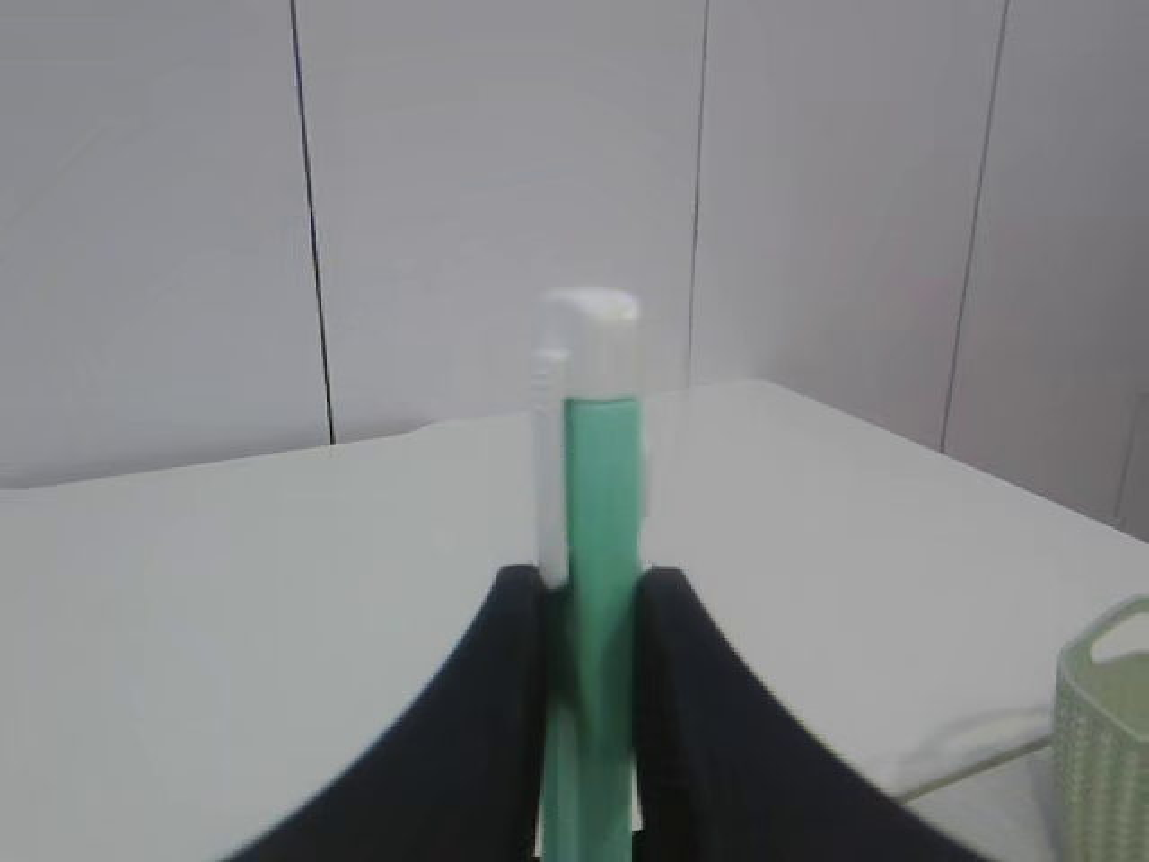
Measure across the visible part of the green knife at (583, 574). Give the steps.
Actual size ≈ 1.3 cm
Endpoints: (541, 574), (638, 575)
Apparent size = √((638 − 541)² + (575 − 574)²) = 97 px
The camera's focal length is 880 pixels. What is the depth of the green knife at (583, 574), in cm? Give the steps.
Depth = focal length × actual size ÷ apparent size = 880 × 1.3 ÷ 97 = 11.8 cm
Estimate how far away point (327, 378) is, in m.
0.836
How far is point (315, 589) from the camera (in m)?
0.578
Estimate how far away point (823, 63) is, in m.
0.954
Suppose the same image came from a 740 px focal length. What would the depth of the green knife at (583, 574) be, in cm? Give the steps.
Depth = focal length × actual size ÷ apparent size = 740 × 1.3 ÷ 97 = 9.9 cm
